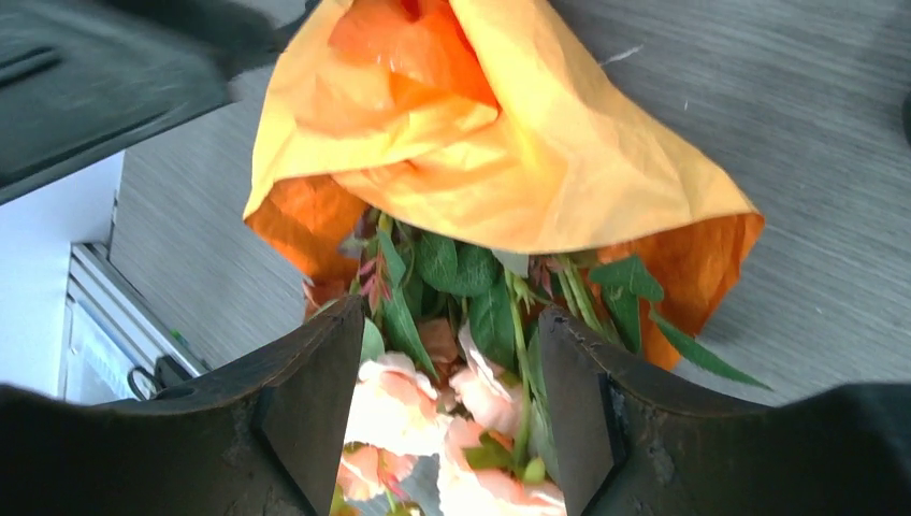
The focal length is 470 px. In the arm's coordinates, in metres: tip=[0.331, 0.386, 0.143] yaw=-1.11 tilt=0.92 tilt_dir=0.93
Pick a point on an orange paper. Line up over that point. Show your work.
Orange paper: pixel (450, 118)
Spot straight below the gripper: (532, 284)
Offset right in the image ≈ -0.037 m
Offset up in the image ≈ 0.075 m
Image right, in the arm's axes = (cos(yaw), sin(yaw)) = (cos(-1.11), sin(-1.11)) = (0.445, -0.896)
Image up, in the arm's axes = (-sin(yaw), cos(yaw)) = (0.896, 0.445)
Move = offset right × image right + offset up × image up = -0.037 × (0.445, -0.896) + 0.075 × (0.896, 0.445) = (0.051, 0.067) m
New position = tip + move = (0.331, 0.386) + (0.051, 0.067) = (0.382, 0.453) m
Distance to move = √(0.051² + 0.067²) = 0.084 m
Lined up already (within 0.02 m)? 0.084 ≥ 0.02, so no
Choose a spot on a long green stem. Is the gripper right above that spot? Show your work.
Long green stem: pixel (520, 446)
Spot straight below the gripper: (532, 284)
Offset right in the image ≈ 0.001 m
Offset up in the image ≈ -0.073 m
Image right, in the arm's axes = (cos(yaw), sin(yaw)) = (cos(-1.11), sin(-1.11)) = (0.445, -0.896)
Image up, in the arm's axes = (-sin(yaw), cos(yaw)) = (0.896, 0.445)
Move = offset right × image right + offset up × image up = 0.001 × (0.445, -0.896) + (-0.073) × (0.896, 0.445) = (-0.065, -0.033) m
New position = tip + move = (0.331, 0.386) + (-0.065, -0.033) = (0.266, 0.353) m
Distance to move = √((-0.065)² + (-0.033)²) = 0.073 m
Lined up (within 0.02 m)? 0.073 ≥ 0.02, so no
